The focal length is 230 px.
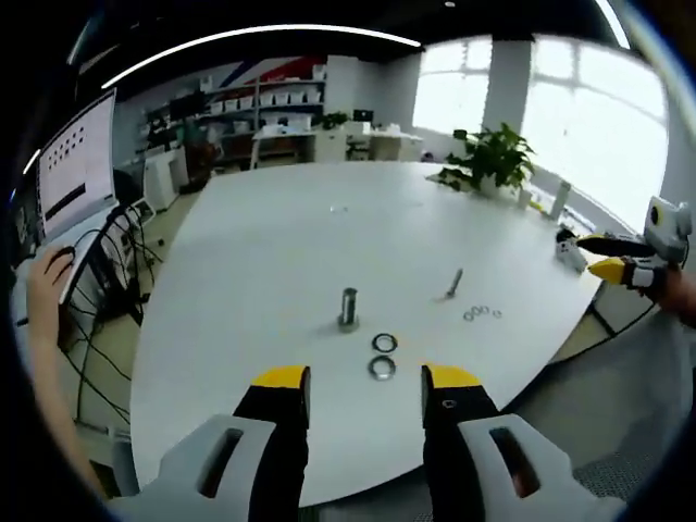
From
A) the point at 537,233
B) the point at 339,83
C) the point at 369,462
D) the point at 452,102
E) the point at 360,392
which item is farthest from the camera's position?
the point at 339,83

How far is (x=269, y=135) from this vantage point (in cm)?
248.5

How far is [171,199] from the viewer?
2.565 meters

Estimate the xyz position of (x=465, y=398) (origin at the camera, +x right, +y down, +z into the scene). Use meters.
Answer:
(0.039, 0.051, 0.071)

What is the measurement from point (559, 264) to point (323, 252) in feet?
2.276

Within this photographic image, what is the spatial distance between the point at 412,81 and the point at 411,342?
4.953 m

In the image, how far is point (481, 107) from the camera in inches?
92.88

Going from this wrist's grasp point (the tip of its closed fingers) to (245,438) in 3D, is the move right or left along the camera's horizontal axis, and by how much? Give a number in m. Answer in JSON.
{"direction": "left", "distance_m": 0.032}

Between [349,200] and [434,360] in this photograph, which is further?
[349,200]

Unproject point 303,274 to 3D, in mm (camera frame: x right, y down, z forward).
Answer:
(-106, 17, 407)

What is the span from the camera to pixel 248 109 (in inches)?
146.66

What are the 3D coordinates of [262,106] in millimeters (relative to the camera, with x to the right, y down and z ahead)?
(-2184, -3470, 3789)

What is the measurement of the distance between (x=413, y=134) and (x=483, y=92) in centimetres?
177.7

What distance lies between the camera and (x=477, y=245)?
1.793ft

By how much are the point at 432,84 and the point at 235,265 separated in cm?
441.7

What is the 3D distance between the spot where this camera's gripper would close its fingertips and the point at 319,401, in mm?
160

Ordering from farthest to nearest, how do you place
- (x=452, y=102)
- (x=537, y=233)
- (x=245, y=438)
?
(x=452, y=102) > (x=537, y=233) > (x=245, y=438)

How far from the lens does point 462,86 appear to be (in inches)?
98.44

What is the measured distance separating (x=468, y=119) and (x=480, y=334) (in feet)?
11.603

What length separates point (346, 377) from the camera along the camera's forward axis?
26.0cm

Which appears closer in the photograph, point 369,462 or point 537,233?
point 369,462

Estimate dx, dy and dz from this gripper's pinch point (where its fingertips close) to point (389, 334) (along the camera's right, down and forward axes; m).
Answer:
(0.041, 0.048, 0.193)

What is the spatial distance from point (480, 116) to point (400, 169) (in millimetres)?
2548

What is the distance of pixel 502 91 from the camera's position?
1.792m

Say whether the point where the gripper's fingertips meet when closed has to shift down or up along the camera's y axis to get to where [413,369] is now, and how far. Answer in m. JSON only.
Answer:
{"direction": "down", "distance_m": 0.086}

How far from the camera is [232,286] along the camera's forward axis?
1.191ft

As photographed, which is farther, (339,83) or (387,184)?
(339,83)
